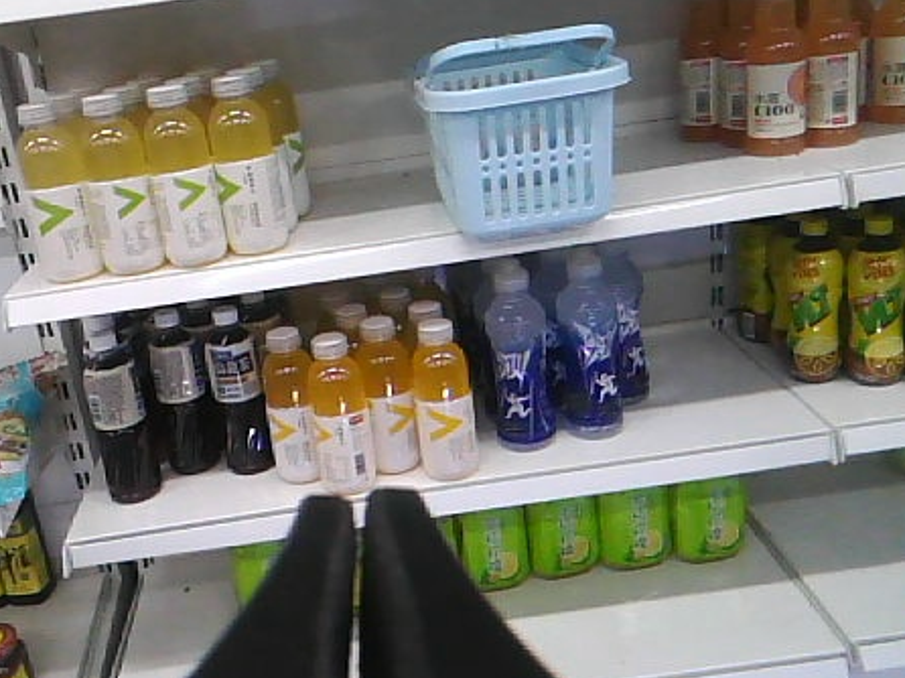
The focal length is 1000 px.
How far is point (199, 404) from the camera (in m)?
1.23
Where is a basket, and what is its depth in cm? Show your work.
Location: (518, 106)
Endpoints: (514, 35), (543, 229)
Size in the image = √((543 − 514)² + (229 − 35)²) = 196 px
Real size ≈ 19.1 cm
Distance from the camera = focal length × real size / size in the image = 1000 × 19.1 / 196 = 97.4 cm
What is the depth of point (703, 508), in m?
1.34
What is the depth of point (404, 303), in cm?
123.2
